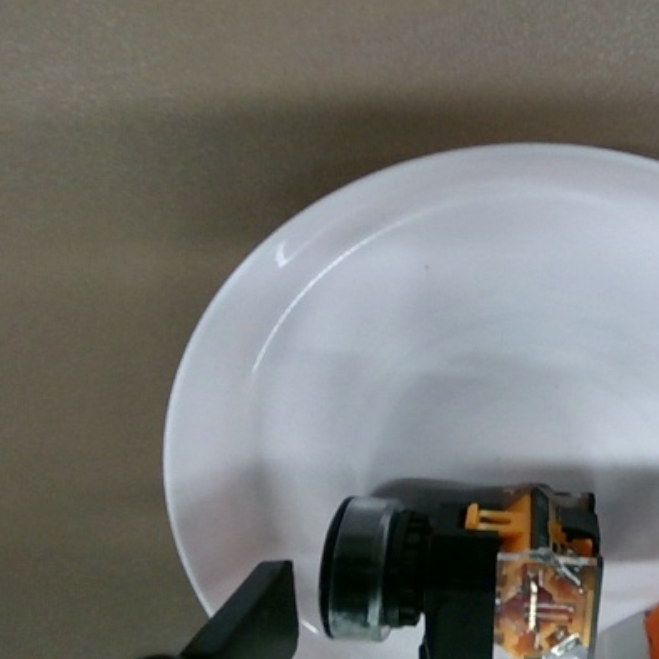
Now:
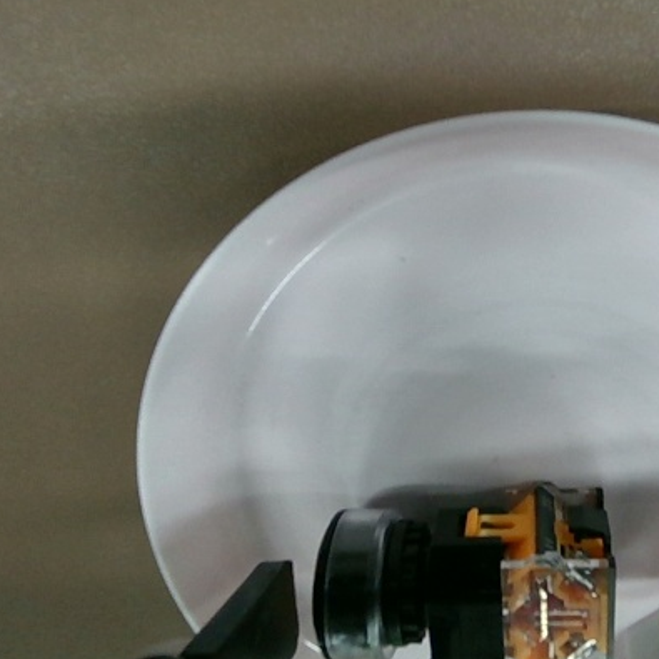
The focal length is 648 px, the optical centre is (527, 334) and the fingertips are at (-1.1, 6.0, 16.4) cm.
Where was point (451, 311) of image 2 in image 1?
[465, 319]
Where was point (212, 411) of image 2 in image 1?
[237, 398]
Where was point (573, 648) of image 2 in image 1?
[557, 640]
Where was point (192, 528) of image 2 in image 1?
[210, 508]
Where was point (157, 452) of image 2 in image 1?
[182, 436]
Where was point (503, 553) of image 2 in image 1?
[499, 546]
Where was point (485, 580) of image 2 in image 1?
[481, 570]
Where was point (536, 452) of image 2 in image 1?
[536, 455]
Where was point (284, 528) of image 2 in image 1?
[294, 511]
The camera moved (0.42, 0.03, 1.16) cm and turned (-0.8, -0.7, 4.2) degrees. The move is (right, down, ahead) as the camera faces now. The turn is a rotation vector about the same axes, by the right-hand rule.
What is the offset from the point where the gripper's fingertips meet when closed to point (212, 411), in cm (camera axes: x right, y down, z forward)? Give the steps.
Same point in image 1: (237, 398)
Lens distortion: small
Without the rotation = (237, 398) rotated by (0.8, 0.7, -4.2) degrees = (252, 409)
Shift in x = 252 − 212 = 40 px
Pixels from centre = 252 − 527 = -275 px
Depth = (focal length × move right − pixels from centre × move ahead) / shift = (648 × 0.42 − (-275) × 1.16) / 40 = (272.16 − (-319)) / 40 = 591.16 / 40 = 14.8 cm
Right of the camera = (x − centre x) × depth / focal length = (212 − 527) × 14.8 / 648 = -7.2 cm
Down from the camera = (y − centre y) × depth / focal length = (411 − 334) × 14.8 / 648 = 1.8 cm
Offset = (right, down, depth) − fingertips = (-7.2, 1.8, 14.8) − (-1.1, 6.0, 16.4) = (-6.1, -4.2, -1.6) cm
Would closing now pinch that exact spot? no
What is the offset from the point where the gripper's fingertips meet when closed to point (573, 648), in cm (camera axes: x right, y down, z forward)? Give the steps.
Same point in image 1: (557, 640)
Lens distortion: small
Without the rotation = (557, 640) rotated by (0.8, 0.7, -4.2) degrees = (587, 626)
Shift in y = 626 − 648 = -22 px
Pixels from centre = 626 − 334 = 292 px
Depth = (focal length × move down − pixels from centre × move ahead) / shift = (648 × 0.03 − 292 × 1.16) / (-22) = (19.44 − 338.72) / (-22) = -319.28 / (-22) = 14.5 cm
Right of the camera = (x − centre x) × depth / focal length = (573 − 527) × 14.5 / 648 = 1.0 cm
Down from the camera = (y − centre y) × depth / focal length = (648 − 334) × 14.5 / 648 = 7.0 cm
Offset = (right, down, depth) − fingertips = (1.0, 7.0, 14.5) − (-1.1, 6.0, 16.4) = (2.1, 1.0, -1.9) cm
Would closing now pinch that exact spot? maybe
